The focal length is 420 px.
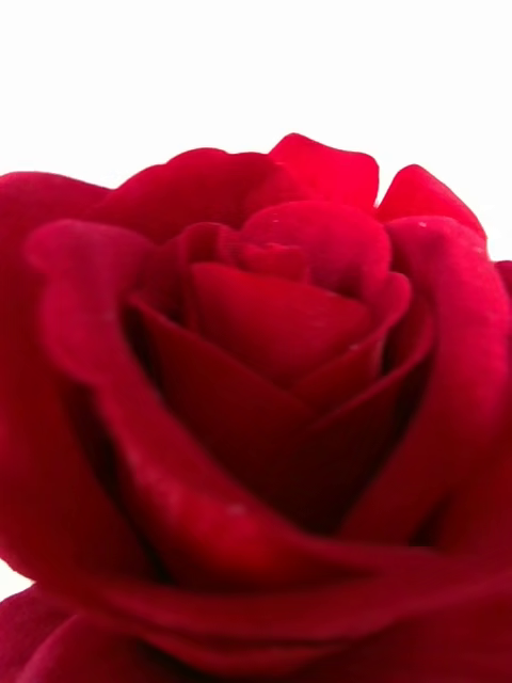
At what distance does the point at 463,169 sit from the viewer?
239mm

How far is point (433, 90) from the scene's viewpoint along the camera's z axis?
0.24 meters

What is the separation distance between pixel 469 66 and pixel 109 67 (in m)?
0.22

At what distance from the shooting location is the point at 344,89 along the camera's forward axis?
0.812 ft

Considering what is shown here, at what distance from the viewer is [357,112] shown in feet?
0.81

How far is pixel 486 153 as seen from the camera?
23.7cm

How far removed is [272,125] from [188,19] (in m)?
0.09

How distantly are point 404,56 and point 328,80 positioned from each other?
0.04 m

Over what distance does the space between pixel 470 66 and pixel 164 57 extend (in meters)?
0.18

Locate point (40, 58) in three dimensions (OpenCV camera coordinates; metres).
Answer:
(-0.141, -0.191, 0.278)

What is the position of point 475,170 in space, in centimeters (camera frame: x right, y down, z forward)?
(12.9, -9.9, 23.8)

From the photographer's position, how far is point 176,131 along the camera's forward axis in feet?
0.88

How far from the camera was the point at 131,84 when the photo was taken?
0.883 feet

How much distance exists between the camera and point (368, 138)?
248 millimetres

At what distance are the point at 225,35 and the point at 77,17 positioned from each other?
10.1cm

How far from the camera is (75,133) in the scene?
11.00 inches

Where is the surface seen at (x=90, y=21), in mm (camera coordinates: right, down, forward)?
(-104, -209, 269)
